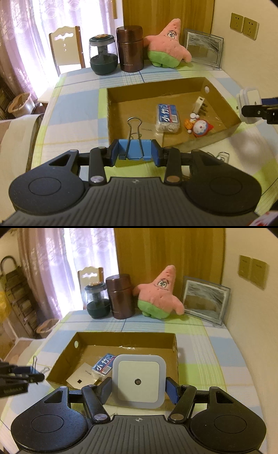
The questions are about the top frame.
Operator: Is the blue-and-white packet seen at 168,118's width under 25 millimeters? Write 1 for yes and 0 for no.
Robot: 0
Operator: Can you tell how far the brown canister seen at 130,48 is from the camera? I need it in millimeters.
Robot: 485 millimeters
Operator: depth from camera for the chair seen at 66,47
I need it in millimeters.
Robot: 994 millimeters
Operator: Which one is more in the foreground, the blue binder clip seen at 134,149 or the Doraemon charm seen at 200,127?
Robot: the blue binder clip
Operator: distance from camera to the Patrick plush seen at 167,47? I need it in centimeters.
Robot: 48.7 centimeters
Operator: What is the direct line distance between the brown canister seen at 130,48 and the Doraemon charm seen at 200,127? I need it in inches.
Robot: 15.6 inches
